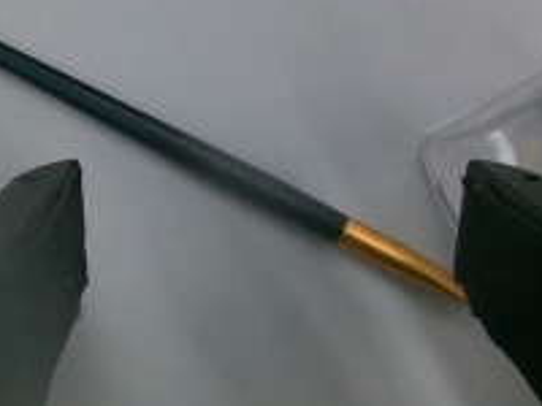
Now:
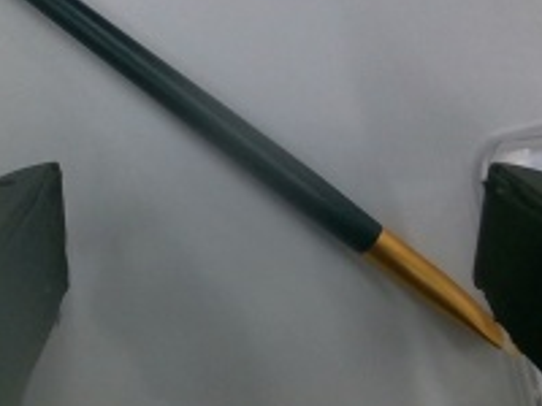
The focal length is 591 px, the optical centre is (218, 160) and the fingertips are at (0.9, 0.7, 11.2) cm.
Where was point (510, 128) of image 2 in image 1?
[441, 124]
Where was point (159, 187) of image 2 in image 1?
[157, 215]
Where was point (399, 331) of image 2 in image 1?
[376, 303]
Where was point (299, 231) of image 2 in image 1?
[279, 233]
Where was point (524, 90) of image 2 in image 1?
[444, 90]
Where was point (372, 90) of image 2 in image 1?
[319, 110]
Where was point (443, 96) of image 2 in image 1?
[378, 105]
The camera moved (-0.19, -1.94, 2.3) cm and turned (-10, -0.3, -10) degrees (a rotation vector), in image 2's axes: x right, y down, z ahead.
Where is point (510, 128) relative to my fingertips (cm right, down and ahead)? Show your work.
Same point in image 1: (441, 124)
Lens distortion: small
With the camera's turn undone = (441, 124) rotated by (10, 0.3, 10) degrees = (461, 60)
Parallax in y = 60 - 128 = -68 px
Pixels from centre = 60 - 160 = -100 px
Depth = (focal length × move down - pixels from centre × move ahead) / parallax = (591 × (-1.94) - (-100) × 2.3) / (-68) = (-1146.54 - (-230)) / (-68) = -916.54 / (-68) = 13.5 cm
Right of the camera = (x - centre x) × depth / focal length = (510 - 218) × 13.5 / 591 = 6.7 cm
Down from the camera = (y - centre y) × depth / focal length = (128 - 160) × 13.5 / 591 = -0.7 cm
Offset = (right, down, depth) - fingertips = (6.7, -0.7, 13.5) - (0.9, 0.7, 11.2) = (5.8, -1.4, 2.3) cm
Is that point where the fingertips would close? no
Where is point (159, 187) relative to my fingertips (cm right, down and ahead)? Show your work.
Same point in image 1: (157, 215)
Lens distortion: small
With the camera's turn undone = (157, 215) rotated by (10, 0.3, 10) degrees = (160, 101)
Parallax in y = 101 - 187 = -86 px
Pixels from centre = 101 - 160 = -59 px
Depth = (focal length × move down - pixels from centre × move ahead) / parallax = (591 × (-1.94) - (-59) × 2.3) / (-86) = (-1146.54 - (-135.7)) / (-86) = -1010.84 / (-86) = 11.8 cm
Right of the camera = (x - centre x) × depth / focal length = (159 - 218) × 11.8 / 591 = -1.2 cm
Down from the camera = (y - centre y) × depth / focal length = (187 - 160) × 11.8 / 591 = 0.5 cm
Offset = (right, down, depth) - fingertips = (-1.2, 0.5, 11.8) - (0.9, 0.7, 11.2) = (-2.1, -0.2, 0.6) cm
Is that point where the fingertips would close? maybe
